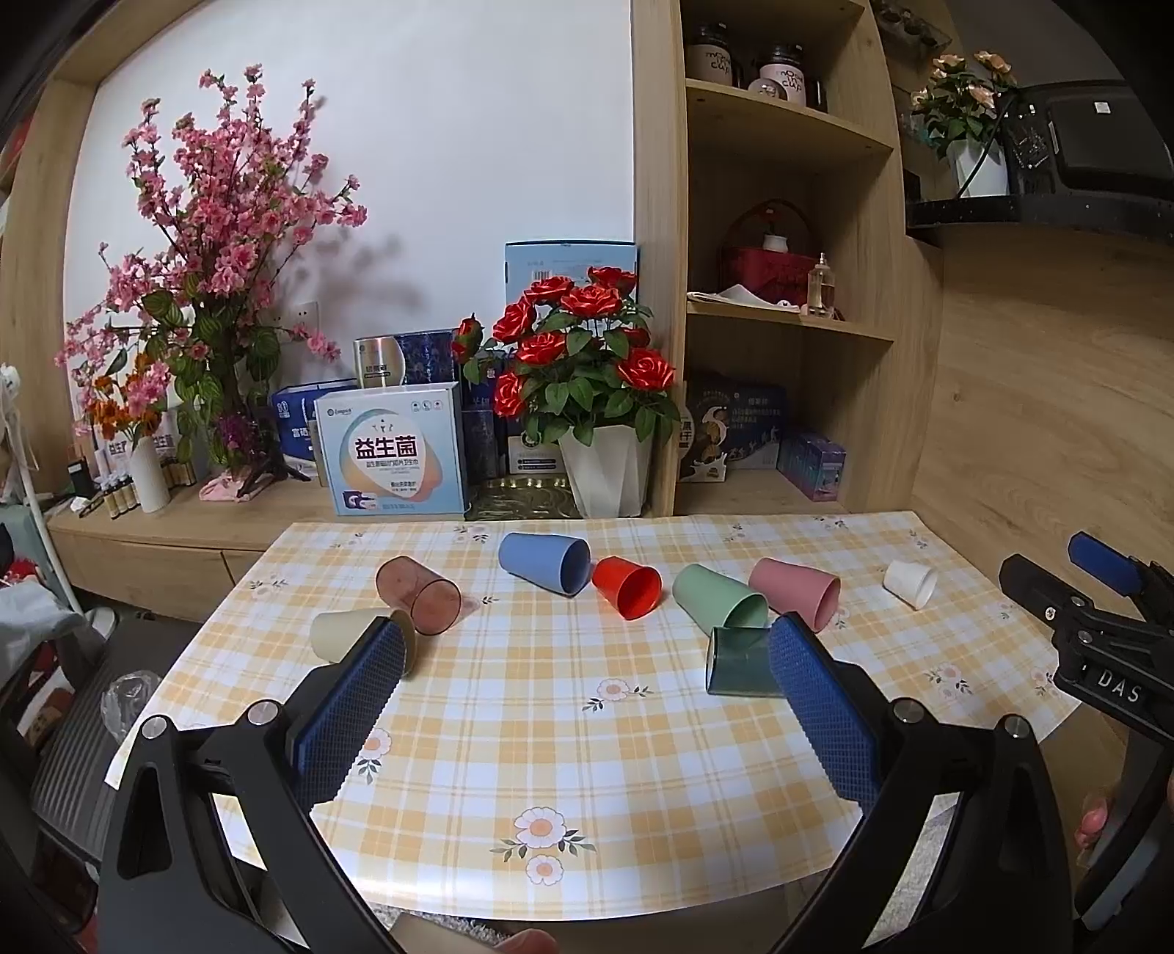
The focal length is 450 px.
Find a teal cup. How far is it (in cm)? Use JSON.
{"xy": [711, 597], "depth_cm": 46.5}
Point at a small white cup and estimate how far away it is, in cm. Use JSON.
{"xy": [910, 581], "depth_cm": 48.6}
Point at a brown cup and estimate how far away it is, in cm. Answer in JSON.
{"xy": [405, 584], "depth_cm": 47.2}
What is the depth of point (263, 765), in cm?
5.1
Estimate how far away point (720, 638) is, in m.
0.395
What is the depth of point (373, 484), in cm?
78.5
